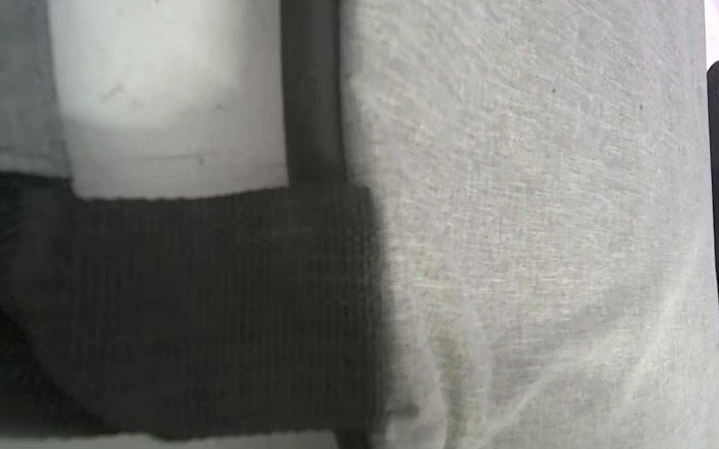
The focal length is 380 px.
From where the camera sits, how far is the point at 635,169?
14.2 cm

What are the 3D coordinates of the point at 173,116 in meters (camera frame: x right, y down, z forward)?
(-0.035, -0.019, 0.082)

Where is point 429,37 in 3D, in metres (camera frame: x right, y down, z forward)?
(0.015, -0.035, 0.079)

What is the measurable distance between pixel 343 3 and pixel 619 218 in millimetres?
120

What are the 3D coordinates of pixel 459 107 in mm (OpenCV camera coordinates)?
(22, -24, 84)

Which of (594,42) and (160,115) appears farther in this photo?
(594,42)

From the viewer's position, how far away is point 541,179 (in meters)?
0.10

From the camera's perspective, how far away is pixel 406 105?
0.07 metres

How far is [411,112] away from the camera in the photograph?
7.5cm

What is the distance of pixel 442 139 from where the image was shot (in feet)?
0.26

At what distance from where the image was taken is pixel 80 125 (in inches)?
2.94

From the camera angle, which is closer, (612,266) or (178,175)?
(178,175)

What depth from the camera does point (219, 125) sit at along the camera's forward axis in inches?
3.38

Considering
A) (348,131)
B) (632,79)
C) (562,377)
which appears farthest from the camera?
(632,79)

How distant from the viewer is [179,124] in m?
0.08

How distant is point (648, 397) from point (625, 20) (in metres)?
0.14

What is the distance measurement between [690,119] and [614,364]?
15.8 centimetres

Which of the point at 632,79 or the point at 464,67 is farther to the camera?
the point at 632,79

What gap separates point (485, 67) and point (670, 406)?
0.18 meters

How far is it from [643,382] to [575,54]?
12.2 cm

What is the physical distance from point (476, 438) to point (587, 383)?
0.165 ft

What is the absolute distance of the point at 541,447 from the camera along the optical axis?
0.323ft

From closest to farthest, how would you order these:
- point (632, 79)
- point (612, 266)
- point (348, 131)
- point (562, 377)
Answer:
1. point (348, 131)
2. point (562, 377)
3. point (612, 266)
4. point (632, 79)
